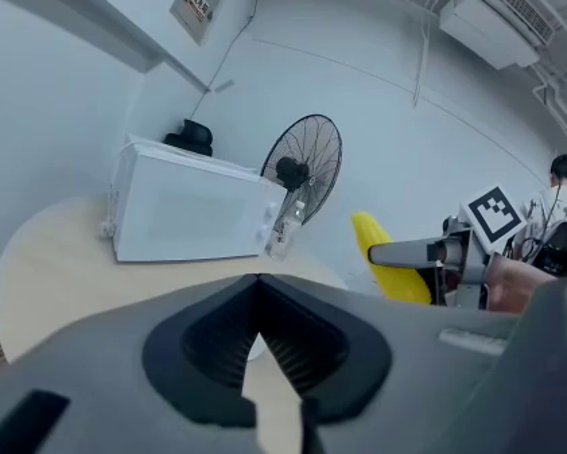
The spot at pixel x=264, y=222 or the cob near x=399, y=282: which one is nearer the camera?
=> The cob near x=399, y=282 is nearer the lens.
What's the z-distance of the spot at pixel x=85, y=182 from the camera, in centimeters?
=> About 82.9cm from the camera.
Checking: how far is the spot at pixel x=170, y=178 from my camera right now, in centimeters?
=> Maybe 36.7cm.
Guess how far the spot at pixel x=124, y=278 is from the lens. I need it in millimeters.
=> I'd estimate 360mm.
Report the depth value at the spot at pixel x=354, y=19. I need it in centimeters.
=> About 128.4cm from the camera.
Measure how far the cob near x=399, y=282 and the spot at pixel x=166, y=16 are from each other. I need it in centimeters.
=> The distance is about 142.2cm.
